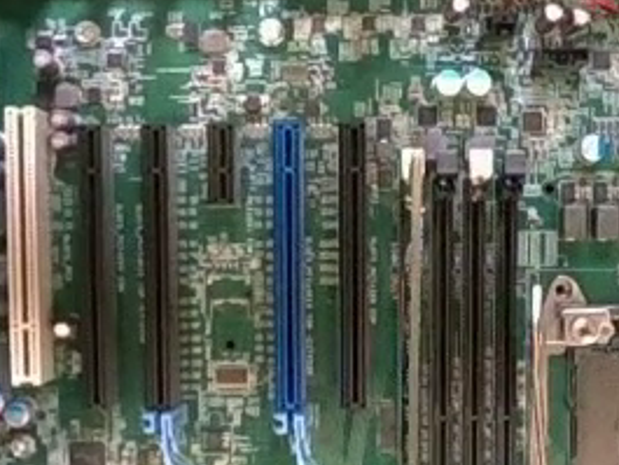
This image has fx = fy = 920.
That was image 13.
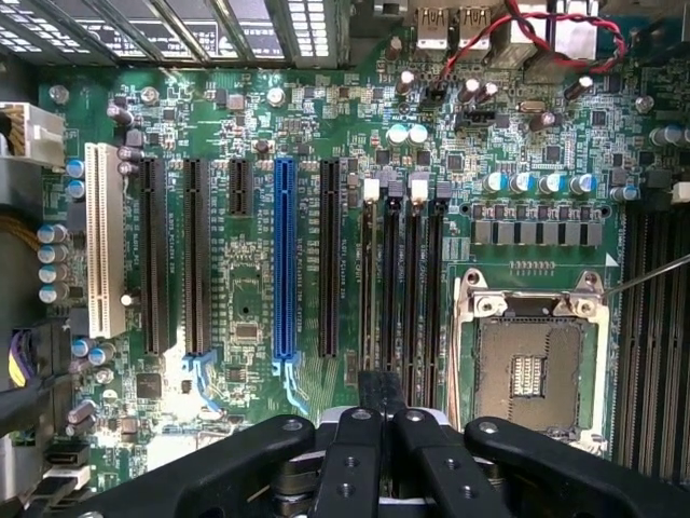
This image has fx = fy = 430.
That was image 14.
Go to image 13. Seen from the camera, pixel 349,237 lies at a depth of 28.4 cm.
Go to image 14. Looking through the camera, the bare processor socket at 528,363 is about 20.1 cm away.
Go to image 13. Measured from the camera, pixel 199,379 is 29.4 cm away.
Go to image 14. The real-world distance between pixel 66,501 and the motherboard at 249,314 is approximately 12.4 cm.
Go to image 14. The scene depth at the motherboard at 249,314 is 20.0 cm.
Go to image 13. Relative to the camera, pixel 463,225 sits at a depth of 29.0 cm.
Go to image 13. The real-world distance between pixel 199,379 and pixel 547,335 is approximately 11.2 cm.
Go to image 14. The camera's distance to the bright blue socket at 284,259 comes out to 19.2 cm.
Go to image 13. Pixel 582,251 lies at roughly 29.2 cm from the camera.
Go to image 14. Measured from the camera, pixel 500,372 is 20.1 cm away.
